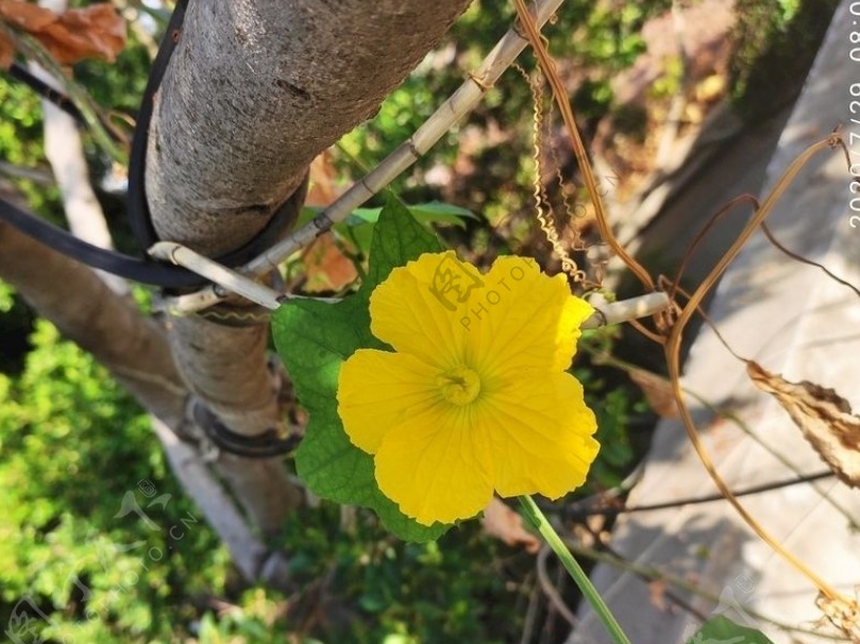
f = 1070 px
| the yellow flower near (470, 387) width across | 7 centimeters |
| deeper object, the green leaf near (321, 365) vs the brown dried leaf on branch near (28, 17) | the brown dried leaf on branch |
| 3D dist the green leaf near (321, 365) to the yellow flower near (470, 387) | 5 centimeters |
